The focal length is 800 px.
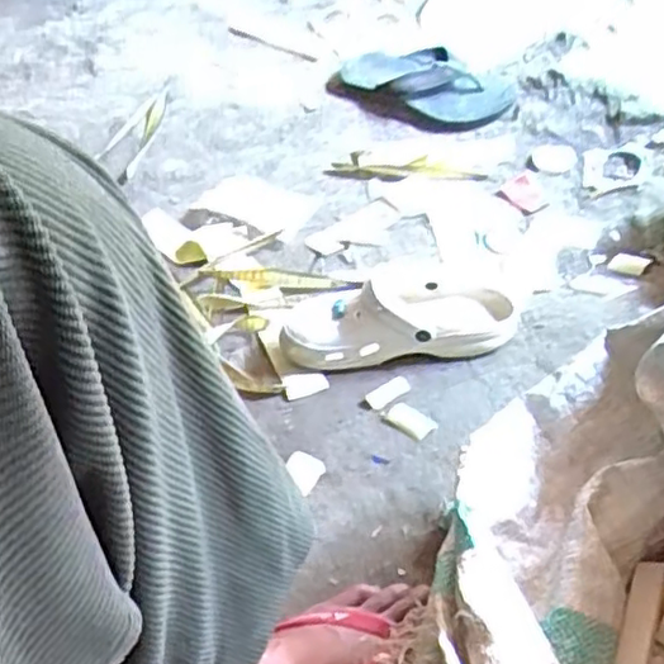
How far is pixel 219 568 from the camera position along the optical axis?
0.416 m

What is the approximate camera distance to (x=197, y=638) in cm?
39.7

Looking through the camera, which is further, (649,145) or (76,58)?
(76,58)

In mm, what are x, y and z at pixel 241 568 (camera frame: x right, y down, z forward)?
(-49, 128, 427)

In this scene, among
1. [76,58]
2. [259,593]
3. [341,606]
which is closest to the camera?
[259,593]

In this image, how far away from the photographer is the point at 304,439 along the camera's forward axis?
770 millimetres

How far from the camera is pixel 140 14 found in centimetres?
139.0

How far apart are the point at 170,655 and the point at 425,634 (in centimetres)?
18.5

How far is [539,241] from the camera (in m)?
0.946

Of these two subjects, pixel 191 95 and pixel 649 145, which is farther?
pixel 191 95

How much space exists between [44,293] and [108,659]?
136mm

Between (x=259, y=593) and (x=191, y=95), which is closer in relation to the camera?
(x=259, y=593)

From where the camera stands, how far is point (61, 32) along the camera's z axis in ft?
4.332

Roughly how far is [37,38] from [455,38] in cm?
69.0

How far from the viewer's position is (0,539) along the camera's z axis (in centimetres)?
22.7

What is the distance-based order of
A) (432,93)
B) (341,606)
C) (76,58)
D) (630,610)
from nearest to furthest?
(630,610), (341,606), (432,93), (76,58)

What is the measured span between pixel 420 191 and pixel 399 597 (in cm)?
56.2

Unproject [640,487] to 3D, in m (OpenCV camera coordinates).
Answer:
(0.192, 0.097, 0.494)

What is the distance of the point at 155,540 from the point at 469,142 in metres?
0.849

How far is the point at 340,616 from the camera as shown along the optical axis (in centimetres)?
59.7

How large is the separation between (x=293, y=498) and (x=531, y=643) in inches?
5.87

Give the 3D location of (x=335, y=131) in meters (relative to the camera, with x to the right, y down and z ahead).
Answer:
(0.004, -0.276, 1.101)

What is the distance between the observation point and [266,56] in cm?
125.6
